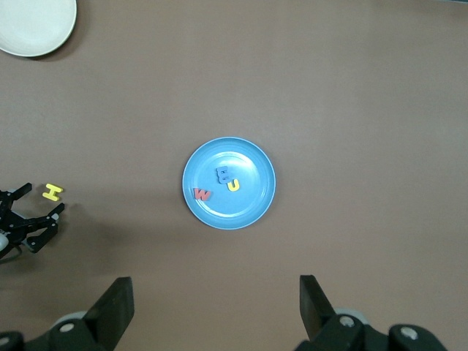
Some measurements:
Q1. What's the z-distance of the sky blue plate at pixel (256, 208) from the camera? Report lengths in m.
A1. It's about 0.619 m away.

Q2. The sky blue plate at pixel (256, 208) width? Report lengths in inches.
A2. 7.8 in, roughly.

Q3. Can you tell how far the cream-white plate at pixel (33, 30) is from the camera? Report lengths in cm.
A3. Roughly 57.1 cm from the viewpoint.

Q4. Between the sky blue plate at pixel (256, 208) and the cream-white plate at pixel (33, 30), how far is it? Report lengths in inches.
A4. Best guess: 23.2 in.

